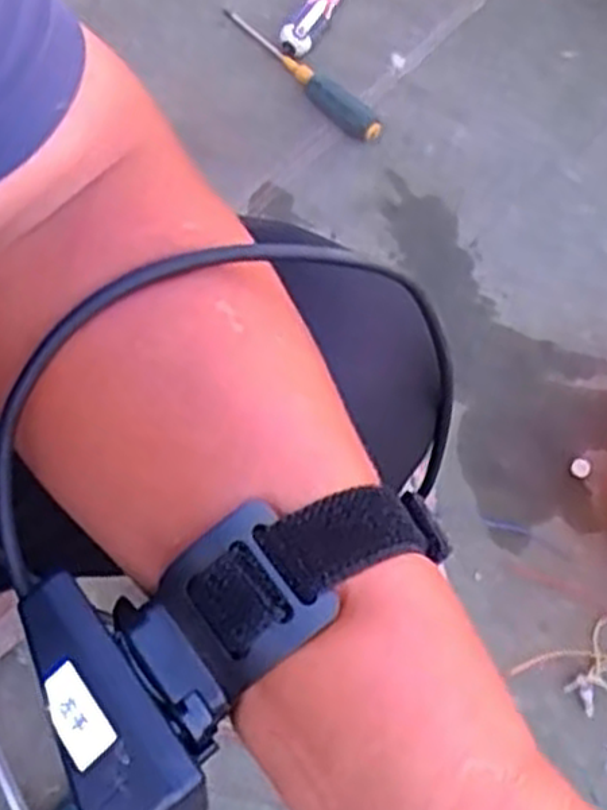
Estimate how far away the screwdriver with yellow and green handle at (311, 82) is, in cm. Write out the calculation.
Endpoints: (224, 11), (379, 136)
True size ≈ 21.8 cm
Size in the image = √((379 − 224)² + (136 − 11)²) = 199 px
Focal length ≈ 940 px
Distance = focal length × true size ÷ size in the image = 940 × 21.8 ÷ 199 = 103.0 cm
